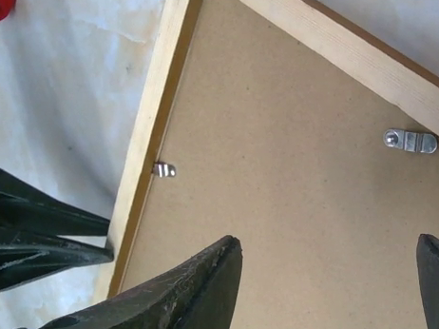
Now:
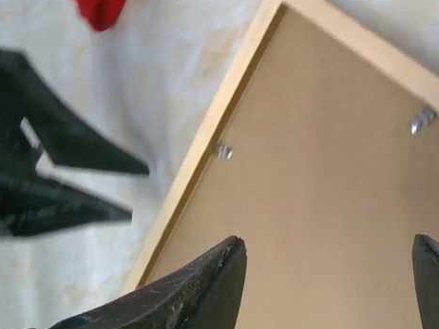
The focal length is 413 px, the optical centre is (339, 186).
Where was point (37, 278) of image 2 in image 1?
[6, 299]
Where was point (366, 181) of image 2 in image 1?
[337, 202]
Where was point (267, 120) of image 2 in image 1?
[209, 127]
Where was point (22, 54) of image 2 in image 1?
out of view
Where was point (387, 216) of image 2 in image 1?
[367, 244]
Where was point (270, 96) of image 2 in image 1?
[207, 97]
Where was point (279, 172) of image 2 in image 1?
[234, 190]
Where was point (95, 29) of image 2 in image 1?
out of view
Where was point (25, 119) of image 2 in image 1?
out of view
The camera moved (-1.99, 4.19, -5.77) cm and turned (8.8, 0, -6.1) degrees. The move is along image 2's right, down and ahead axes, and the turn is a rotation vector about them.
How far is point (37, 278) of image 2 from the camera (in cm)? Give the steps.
In image 1: (6, 299)
Lens distortion: too large to triangulate
Estimated depth ≈ 47.3 cm
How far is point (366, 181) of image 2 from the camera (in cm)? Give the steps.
In image 1: (337, 202)
Lens distortion: small
With the camera's turn undone = (337, 202) rotated by (-8.8, 0, 6.1) degrees = (332, 266)
Disparity in y = 266 - 181 = 85 px
Pixels from centre = 266 - 186 = 80 px
Depth = (focal length × move down - pixels from centre × move ahead) / disparity = (413 × 4.19 - 80 × (-5.77)) / 85 = (1730.47 - (-461.6)) / 85 = 2192.07 / 85 = 25.8 cm
